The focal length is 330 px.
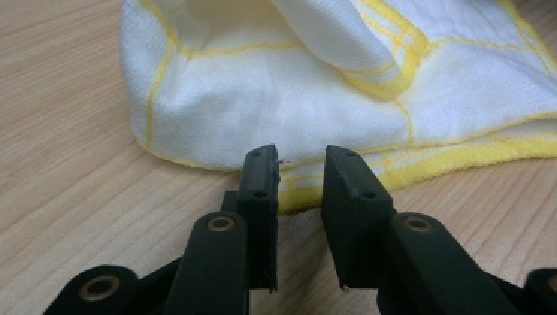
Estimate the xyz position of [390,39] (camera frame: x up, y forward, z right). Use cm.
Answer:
(4.5, 12.4, 4.2)

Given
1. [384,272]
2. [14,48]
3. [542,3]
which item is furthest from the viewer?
[542,3]

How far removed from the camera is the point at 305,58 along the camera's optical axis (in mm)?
119

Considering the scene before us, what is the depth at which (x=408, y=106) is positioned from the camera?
12.9 centimetres

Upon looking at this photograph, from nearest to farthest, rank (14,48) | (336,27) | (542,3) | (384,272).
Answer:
(384,272) < (336,27) < (14,48) < (542,3)

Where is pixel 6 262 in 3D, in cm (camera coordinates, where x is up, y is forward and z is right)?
(-3.4, 10.1, -8.7)

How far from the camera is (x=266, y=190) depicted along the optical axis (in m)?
0.077

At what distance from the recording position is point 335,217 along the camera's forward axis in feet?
0.276

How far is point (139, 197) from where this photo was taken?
0.113 meters

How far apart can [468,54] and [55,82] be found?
0.179m

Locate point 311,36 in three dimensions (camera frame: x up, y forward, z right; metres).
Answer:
(0.037, 0.099, 0.010)

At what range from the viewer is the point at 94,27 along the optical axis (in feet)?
0.527

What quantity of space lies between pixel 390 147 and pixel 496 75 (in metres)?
0.060

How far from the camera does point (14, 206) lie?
0.110m

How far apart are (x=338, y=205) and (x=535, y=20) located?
163 millimetres

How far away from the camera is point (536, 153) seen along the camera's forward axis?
0.124 metres

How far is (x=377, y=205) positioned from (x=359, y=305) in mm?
42

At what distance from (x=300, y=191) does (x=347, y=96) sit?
4.4 cm

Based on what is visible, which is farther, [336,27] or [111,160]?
[111,160]

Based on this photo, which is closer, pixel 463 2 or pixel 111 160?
pixel 111 160

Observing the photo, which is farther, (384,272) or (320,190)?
(320,190)

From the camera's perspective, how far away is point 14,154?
12.1cm

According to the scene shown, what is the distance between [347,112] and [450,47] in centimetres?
6.7
